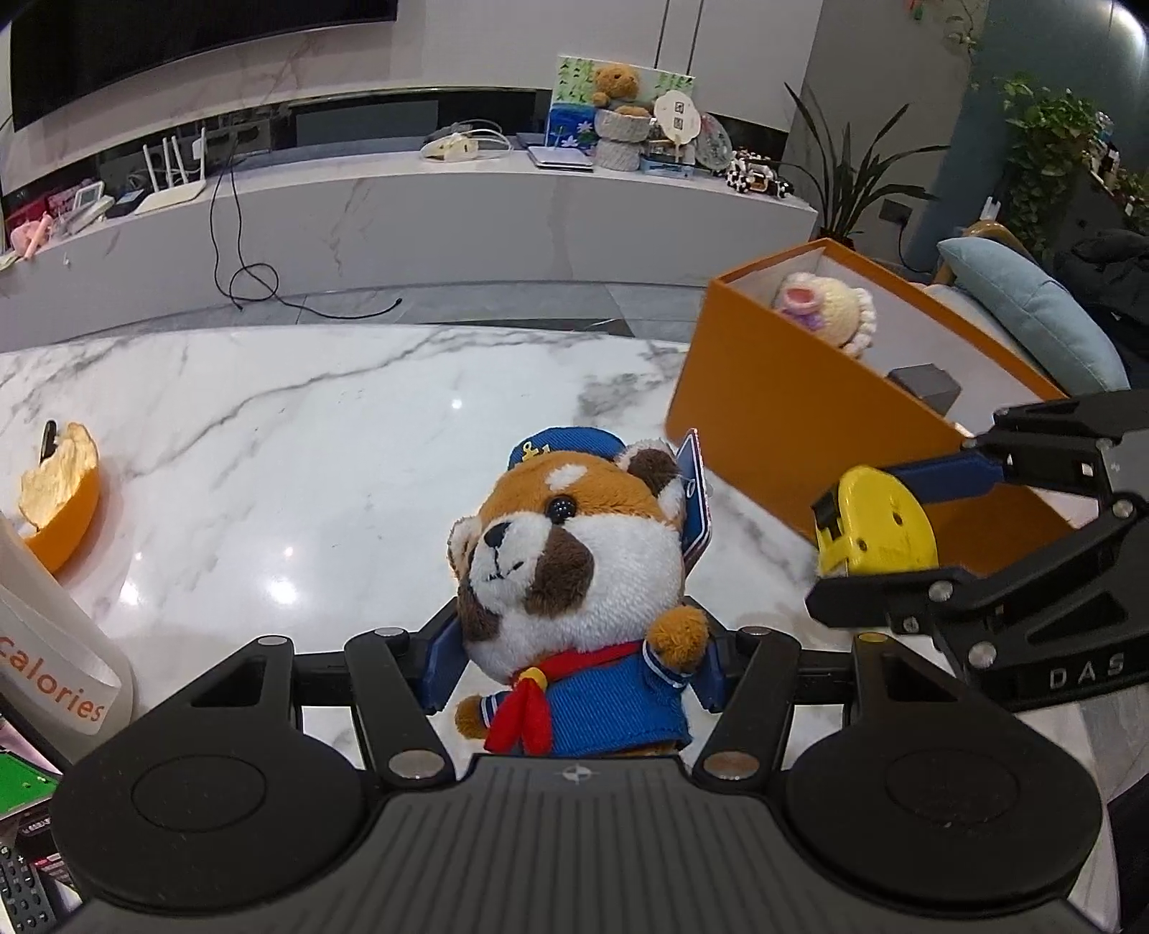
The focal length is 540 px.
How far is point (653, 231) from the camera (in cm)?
130.4
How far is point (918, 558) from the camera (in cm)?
16.2
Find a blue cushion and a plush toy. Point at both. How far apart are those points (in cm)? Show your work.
Blue cushion: pixel (1015, 289), depth ≈ 60.4 cm
Plush toy: pixel (568, 562), depth ≈ 11.7 cm
Difference in the image plane ≈ 77.3 cm
Depth difference = 60.4 − 11.7 = 48.7 cm
Total distance = √(difference in the image plane² + depth difference²) = √(77.3² + 48.7²) = 91.4 cm
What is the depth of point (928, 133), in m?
1.373
